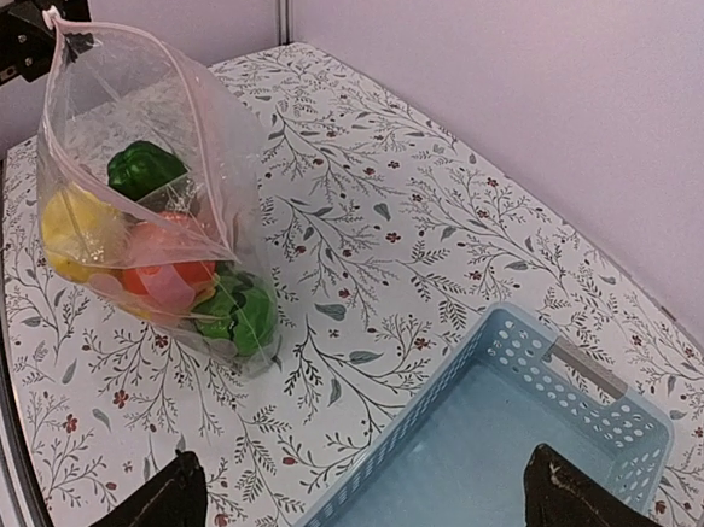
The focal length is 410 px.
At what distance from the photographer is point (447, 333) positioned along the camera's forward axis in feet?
1.34

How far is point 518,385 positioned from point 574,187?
0.30 metres

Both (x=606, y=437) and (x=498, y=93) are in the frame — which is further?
(x=498, y=93)

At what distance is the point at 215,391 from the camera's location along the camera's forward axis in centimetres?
35.8

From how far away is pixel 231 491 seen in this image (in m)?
0.30

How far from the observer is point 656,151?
38.4 centimetres

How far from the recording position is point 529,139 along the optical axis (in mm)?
537

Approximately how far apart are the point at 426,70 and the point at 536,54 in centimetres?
21.4

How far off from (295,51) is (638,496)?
3.153 feet

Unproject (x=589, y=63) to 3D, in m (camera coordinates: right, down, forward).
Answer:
(0.289, -0.245, 0.402)

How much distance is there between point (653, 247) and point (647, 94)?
200mm

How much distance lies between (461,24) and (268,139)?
1.127 feet

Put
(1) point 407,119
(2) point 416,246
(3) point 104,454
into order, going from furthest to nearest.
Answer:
1. (1) point 407,119
2. (2) point 416,246
3. (3) point 104,454

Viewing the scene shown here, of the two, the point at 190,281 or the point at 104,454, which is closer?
the point at 190,281

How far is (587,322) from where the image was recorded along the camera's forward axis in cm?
42.2

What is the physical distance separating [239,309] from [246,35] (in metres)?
0.80

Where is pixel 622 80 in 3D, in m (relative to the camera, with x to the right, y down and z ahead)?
(0.317, -0.217, 0.378)

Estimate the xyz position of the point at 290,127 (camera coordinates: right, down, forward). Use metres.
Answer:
(-0.099, -0.218, 0.629)

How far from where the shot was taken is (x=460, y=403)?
0.36m

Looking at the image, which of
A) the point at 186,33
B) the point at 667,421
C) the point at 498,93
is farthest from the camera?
the point at 186,33

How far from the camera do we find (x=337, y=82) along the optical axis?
0.73 meters

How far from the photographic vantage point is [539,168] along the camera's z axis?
21.48 inches

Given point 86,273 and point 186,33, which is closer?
point 86,273
